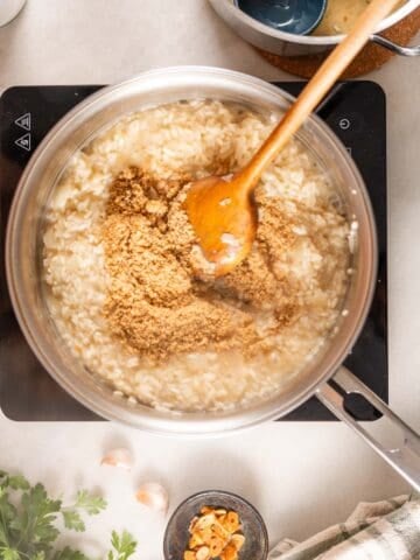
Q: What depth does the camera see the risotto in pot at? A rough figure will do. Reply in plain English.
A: The camera is 910 millimetres from the risotto in pot.
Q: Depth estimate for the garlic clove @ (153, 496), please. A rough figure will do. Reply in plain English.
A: It's 977 millimetres away.
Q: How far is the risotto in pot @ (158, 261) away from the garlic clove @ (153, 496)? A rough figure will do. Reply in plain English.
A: They're about 194 millimetres apart.
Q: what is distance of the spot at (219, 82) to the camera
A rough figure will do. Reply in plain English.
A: Depth: 925 millimetres.
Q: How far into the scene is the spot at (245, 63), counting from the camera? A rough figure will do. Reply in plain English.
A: 982 millimetres or so.
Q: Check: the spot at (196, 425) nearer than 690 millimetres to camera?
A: No.
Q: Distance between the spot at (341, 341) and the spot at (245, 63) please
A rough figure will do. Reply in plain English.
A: About 237 millimetres, straight-line.
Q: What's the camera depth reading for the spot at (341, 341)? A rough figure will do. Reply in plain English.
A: Its depth is about 906 millimetres.
